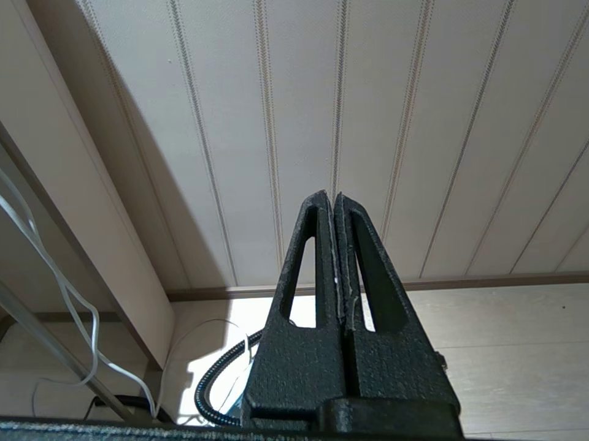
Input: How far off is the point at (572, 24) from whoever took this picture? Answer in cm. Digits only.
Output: 52.7
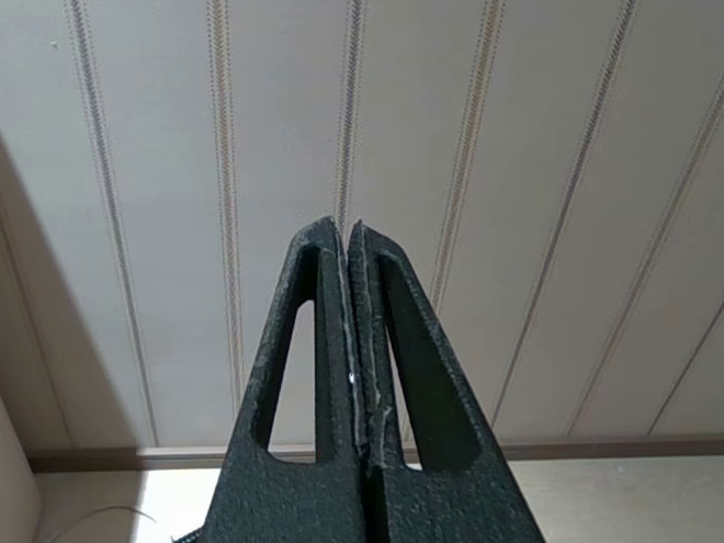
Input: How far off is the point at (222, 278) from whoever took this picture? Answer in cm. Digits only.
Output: 75.7
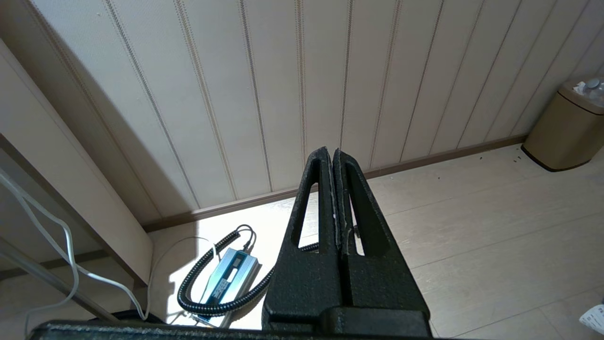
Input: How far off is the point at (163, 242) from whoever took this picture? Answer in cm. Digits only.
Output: 92.0
